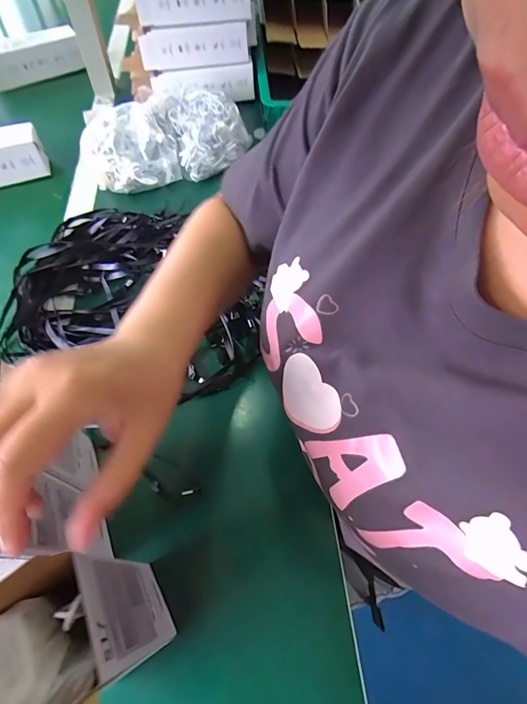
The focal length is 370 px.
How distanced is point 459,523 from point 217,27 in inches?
31.33

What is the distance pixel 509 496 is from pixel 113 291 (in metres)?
0.47

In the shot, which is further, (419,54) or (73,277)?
(73,277)

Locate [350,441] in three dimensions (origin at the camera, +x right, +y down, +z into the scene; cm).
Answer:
(5.2, 5.3, 22.2)

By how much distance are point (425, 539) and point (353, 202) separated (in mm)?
193

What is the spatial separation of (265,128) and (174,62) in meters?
0.20

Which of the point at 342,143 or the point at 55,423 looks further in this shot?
the point at 342,143

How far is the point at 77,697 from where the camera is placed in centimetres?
18.9

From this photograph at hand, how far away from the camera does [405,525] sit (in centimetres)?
20.0

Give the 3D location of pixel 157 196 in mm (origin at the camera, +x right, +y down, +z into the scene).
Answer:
(-173, -255, 595)

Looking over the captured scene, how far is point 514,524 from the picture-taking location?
16.6cm

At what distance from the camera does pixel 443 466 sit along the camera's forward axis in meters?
0.19

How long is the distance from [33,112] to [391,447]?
1.08 metres

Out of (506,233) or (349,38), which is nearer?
(506,233)

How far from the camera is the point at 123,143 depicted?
616 mm

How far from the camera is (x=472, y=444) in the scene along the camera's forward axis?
17.8cm

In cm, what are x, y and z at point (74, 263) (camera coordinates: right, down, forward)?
(-26.1, -12.3, 50.1)

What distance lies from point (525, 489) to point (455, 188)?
14.3 cm

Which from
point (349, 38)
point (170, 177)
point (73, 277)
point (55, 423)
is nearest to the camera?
point (55, 423)

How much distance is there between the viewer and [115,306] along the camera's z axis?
1.546 ft

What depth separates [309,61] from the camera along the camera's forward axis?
2.440 feet

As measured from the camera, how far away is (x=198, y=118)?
615 millimetres

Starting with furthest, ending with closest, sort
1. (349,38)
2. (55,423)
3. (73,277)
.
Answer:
(73,277), (349,38), (55,423)
